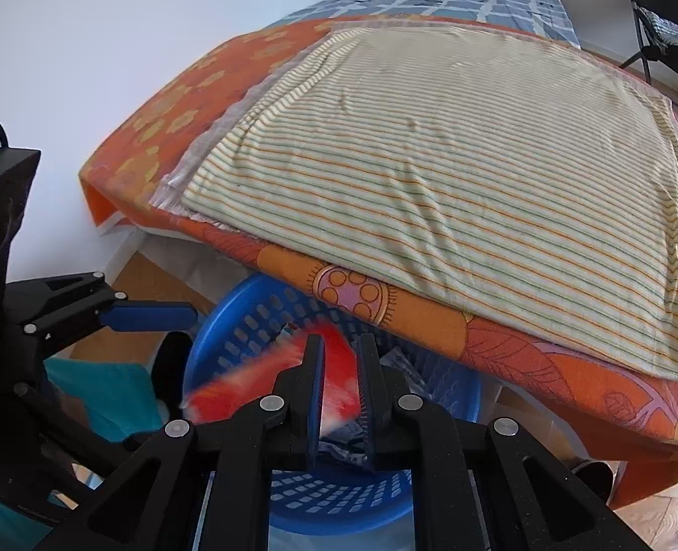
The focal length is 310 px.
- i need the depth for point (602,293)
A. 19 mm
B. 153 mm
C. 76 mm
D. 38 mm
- B
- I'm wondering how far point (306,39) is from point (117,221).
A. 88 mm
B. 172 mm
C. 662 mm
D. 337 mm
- C
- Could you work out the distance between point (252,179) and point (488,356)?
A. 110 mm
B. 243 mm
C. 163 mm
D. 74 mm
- B
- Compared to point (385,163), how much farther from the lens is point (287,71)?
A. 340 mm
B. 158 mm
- B
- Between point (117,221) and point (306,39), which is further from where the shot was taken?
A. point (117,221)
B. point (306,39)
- A
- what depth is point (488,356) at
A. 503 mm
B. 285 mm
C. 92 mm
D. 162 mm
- D
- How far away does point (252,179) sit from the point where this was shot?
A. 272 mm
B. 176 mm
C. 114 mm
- A
